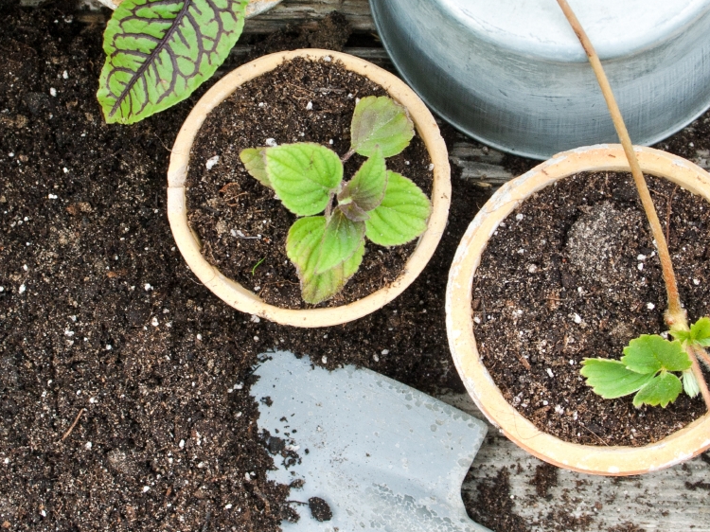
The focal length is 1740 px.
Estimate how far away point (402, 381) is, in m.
0.69
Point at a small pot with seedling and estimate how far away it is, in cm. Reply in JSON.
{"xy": [309, 186], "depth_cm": 59.8}
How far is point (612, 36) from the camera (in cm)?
59.6
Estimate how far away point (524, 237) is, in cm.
63.7
